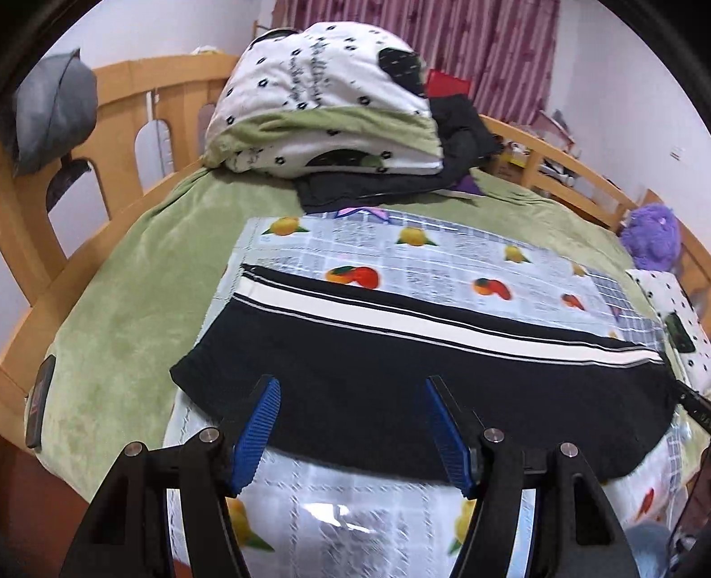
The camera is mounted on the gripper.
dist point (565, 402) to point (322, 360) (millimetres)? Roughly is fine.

Around 348 millimeters.

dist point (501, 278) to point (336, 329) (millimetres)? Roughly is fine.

Around 340 millimeters.

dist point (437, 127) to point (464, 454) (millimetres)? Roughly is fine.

Around 881 millimeters.

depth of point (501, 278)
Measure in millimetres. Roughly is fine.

It's 477 millimeters away.

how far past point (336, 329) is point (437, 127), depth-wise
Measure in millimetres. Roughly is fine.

383 millimeters more distance.

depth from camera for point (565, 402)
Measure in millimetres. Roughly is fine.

Depth: 286 millimeters.

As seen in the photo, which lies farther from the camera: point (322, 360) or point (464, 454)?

It would be point (322, 360).

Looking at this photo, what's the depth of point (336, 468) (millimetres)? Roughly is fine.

Looks like 219 millimeters.

